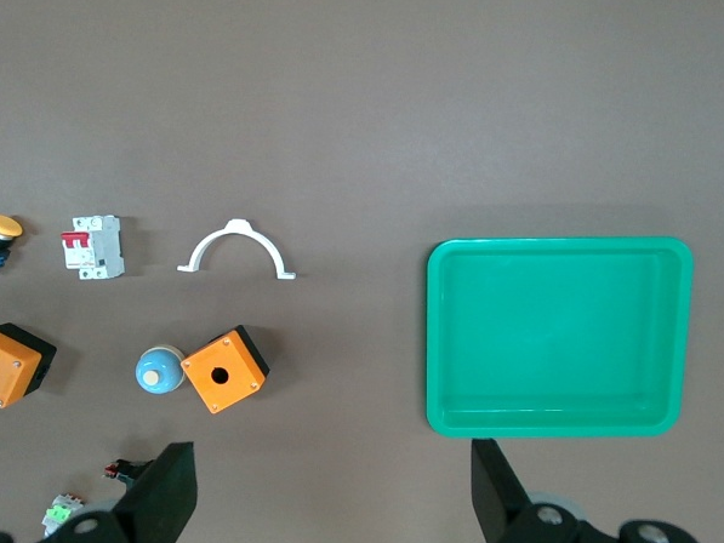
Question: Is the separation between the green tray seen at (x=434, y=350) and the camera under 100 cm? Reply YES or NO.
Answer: YES

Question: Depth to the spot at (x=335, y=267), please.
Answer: The depth is 62.0 cm.

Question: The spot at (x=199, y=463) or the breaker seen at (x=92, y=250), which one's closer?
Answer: The breaker seen at (x=92, y=250) is the nearer one.

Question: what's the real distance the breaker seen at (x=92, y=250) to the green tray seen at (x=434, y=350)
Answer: Close to 43.8 cm.

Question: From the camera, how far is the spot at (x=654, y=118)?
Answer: It's roughly 58.3 cm from the lens.

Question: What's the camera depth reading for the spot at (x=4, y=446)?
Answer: The depth is 66.7 cm.

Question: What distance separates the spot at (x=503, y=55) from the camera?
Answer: 57.8 cm.

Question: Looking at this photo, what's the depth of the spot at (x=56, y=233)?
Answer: It's 62.5 cm away.

